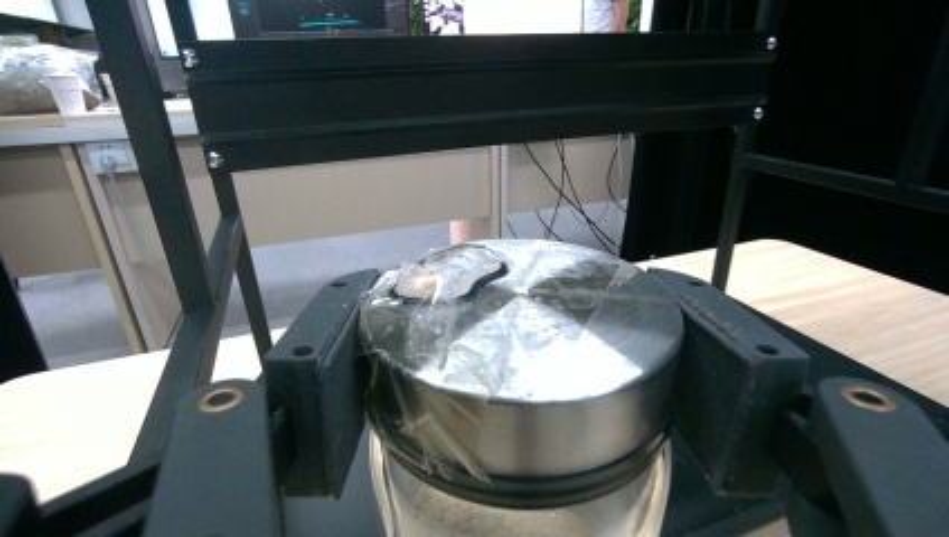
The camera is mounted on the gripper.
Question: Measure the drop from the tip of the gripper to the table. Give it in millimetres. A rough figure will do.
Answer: About 171mm

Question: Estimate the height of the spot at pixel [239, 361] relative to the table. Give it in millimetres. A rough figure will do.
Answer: About 0mm

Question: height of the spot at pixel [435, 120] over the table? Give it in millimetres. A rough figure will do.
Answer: About 183mm

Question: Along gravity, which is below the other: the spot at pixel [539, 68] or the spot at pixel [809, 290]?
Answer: The spot at pixel [809, 290]

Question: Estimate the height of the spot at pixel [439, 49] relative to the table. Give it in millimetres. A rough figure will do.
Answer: About 222mm

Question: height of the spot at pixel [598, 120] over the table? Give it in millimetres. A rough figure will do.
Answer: About 175mm

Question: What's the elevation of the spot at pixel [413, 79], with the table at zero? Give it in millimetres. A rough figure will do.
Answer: About 207mm

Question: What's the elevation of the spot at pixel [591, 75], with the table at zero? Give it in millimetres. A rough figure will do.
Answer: About 204mm

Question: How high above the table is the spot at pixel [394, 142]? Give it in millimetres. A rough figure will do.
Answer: About 172mm

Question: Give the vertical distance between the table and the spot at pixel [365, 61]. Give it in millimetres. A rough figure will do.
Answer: About 218mm

